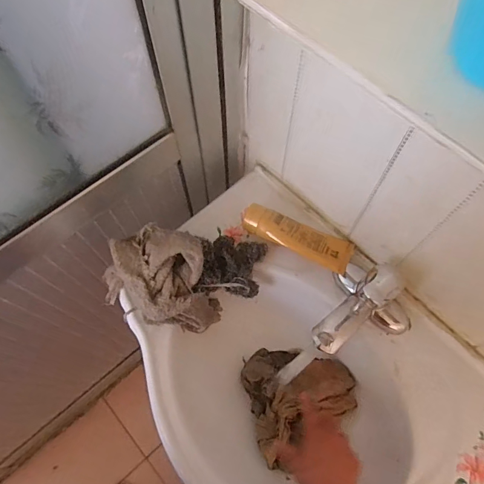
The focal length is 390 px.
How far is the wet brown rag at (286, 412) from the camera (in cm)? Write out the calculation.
Endpoints: (284, 350), (284, 472)
True span ≈ 19.6 cm
Span in the image = 472 − 350 = 122 px
Depth = focal length × true span / span in the image = 390 × 19.6 / 122 = 62.7 cm
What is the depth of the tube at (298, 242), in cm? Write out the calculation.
Endpoints: (241, 216), (349, 261)
True span ≈ 18.8 cm
Span in the image = √((349 − 241)² + (261 − 216)²) = 117 px
Depth = focal length × true span / span in the image = 390 × 18.8 / 117 = 62.7 cm
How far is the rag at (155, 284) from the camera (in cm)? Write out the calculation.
Endpoints: (105, 300), (219, 301)
True span ≈ 17.9 cm
Span in the image = √((219 − 105)² + (301 − 300)²) = 114 px
Depth = focal length × true span / span in the image = 390 × 17.9 / 114 = 61.2 cm
